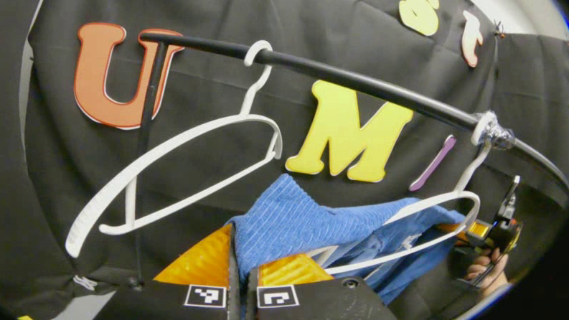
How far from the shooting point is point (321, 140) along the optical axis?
0.600 meters

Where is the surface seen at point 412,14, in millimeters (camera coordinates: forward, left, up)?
(495, -439, 475)

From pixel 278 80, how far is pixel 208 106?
0.591 ft

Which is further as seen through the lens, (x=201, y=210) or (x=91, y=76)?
(x=201, y=210)

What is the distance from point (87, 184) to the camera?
1.678 feet

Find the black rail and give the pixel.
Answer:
[354, 80]

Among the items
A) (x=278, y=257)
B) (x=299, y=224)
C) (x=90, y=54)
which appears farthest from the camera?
(x=90, y=54)

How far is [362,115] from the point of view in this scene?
1.985ft

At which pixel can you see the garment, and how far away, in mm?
(300, 221), 129 mm

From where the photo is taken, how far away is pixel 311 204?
0.468 ft

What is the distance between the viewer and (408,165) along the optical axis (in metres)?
0.664

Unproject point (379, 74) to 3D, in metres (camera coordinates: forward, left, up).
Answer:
(0.562, -0.278, 0.255)

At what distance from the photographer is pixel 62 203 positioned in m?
0.504

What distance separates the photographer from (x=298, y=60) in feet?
0.637

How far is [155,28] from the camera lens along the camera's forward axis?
383 millimetres

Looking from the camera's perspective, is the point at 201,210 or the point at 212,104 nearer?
the point at 212,104

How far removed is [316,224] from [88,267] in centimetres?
118.2

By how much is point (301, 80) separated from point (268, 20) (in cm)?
18.5

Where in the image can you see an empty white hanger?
[179,166]

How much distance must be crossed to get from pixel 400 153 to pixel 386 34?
15.76 inches
